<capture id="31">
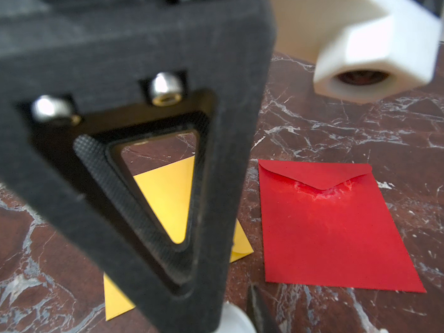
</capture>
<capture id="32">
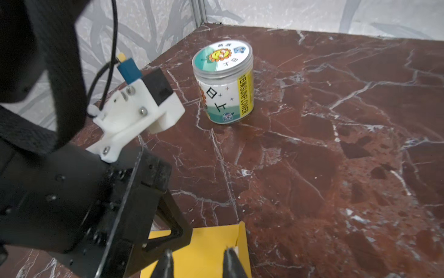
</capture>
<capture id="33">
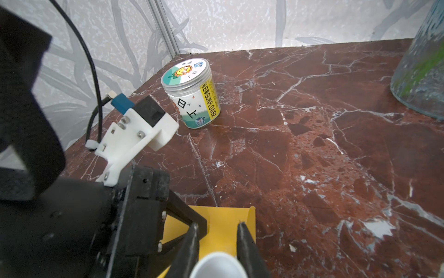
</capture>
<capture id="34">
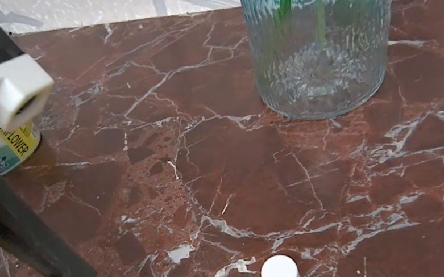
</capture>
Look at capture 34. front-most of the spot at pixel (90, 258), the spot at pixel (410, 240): The spot at pixel (410, 240).
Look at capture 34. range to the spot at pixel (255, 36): 34.5cm.
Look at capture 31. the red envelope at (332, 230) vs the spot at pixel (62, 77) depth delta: 13.7cm.
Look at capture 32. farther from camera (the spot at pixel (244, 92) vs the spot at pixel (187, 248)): The spot at pixel (244, 92).
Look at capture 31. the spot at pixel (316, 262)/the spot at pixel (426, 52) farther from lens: The spot at pixel (316, 262).
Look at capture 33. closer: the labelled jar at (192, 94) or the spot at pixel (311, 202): The spot at pixel (311, 202).
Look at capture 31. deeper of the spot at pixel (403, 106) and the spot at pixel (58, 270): The spot at pixel (403, 106).
